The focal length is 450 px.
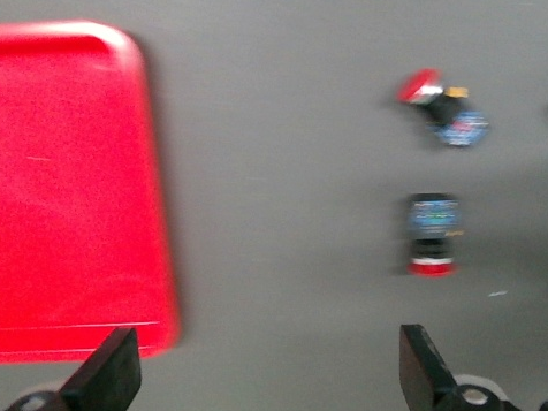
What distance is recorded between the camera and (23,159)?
0.451 meters

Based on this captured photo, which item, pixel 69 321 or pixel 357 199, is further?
pixel 69 321

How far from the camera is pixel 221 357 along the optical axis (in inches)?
19.64

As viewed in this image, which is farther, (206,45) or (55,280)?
(55,280)

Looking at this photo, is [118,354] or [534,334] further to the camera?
[534,334]

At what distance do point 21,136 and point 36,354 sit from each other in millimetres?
232

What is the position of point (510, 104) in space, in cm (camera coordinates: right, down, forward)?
(22.5, -9.6, 40.6)

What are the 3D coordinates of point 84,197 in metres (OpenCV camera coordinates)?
(-0.189, -0.009, 0.457)

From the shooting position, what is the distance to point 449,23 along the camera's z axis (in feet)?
1.282

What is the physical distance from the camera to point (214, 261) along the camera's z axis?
0.469 m

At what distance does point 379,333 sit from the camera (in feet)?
1.573

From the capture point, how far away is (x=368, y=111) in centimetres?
41.7

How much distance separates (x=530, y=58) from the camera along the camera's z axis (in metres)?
0.394

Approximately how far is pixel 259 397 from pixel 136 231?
0.231m

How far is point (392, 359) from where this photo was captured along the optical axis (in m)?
0.487

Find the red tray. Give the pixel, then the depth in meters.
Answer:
(44, 183), 0.456 meters

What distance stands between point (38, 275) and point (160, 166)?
18.0 centimetres

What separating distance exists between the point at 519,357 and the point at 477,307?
0.261 feet
